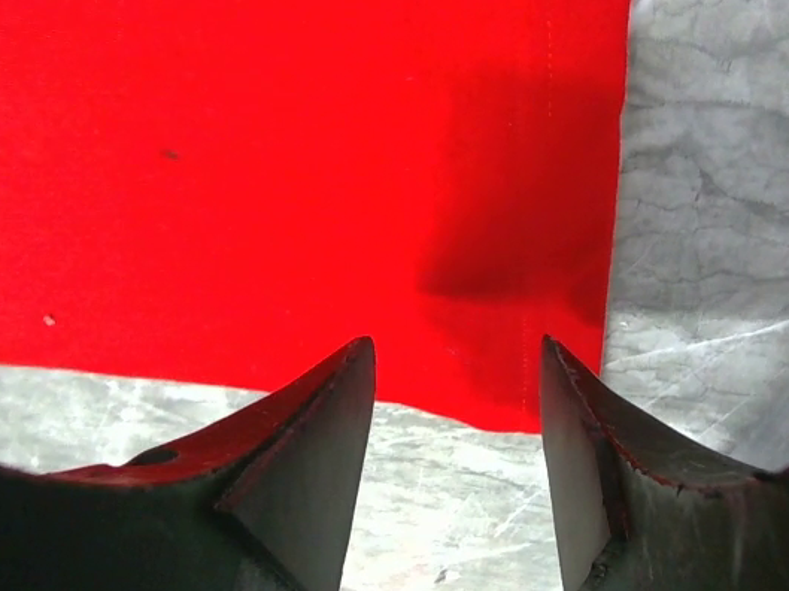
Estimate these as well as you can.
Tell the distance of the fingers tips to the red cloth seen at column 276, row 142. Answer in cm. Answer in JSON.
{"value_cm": 6.9}
